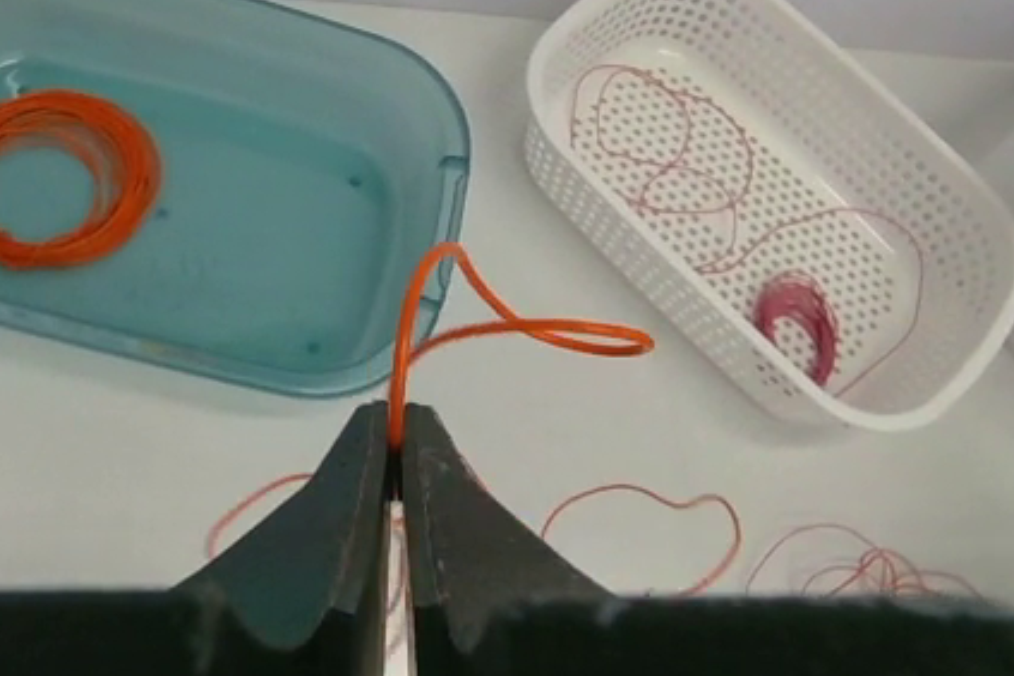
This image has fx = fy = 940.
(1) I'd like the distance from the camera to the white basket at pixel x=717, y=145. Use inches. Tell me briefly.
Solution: Approximately 28.9 inches.
